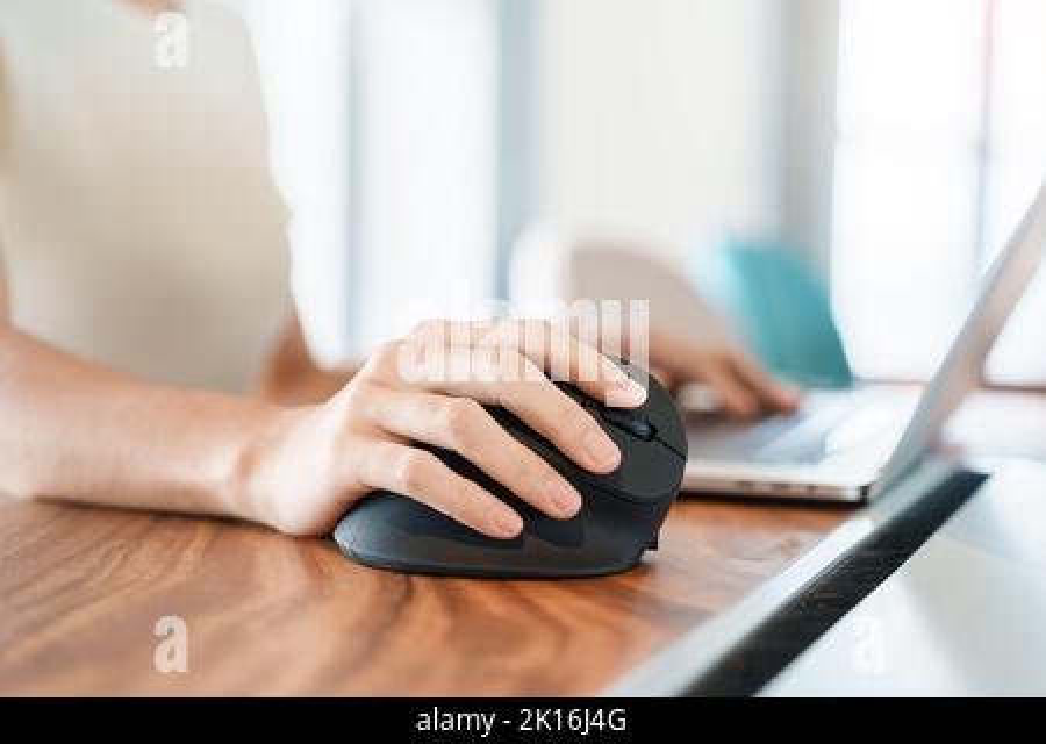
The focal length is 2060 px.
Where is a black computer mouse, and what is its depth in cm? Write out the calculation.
Location: (545, 538)
Edge pixels: (349, 556), (684, 463)
Size in pixels = sqrt((684 - 349)^2 + (556 - 463)^2) = 348 px
Physical size ≈ 11.3 cm
Depth = focal length * physical size / size in pixels = 2060 * 11.3 / 348 = 66.9 cm
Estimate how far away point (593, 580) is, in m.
0.67
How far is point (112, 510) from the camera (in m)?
0.78
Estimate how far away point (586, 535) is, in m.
0.67
